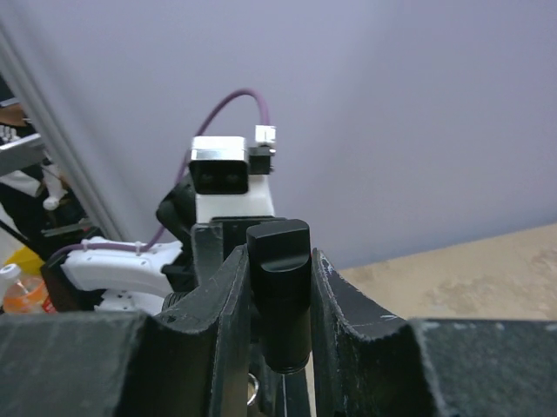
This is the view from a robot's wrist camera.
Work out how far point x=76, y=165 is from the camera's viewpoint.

Somewhere near 623 millimeters.

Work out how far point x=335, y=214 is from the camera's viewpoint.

Somewhere near 733 millimeters.

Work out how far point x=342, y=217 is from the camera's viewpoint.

Somewhere near 737 millimeters.

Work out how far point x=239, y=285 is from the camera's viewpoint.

Somewhere near 99 millimeters.

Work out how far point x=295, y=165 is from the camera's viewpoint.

Somewhere near 675 millimeters.

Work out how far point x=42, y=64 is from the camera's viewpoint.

Somewhere near 564 millimeters.

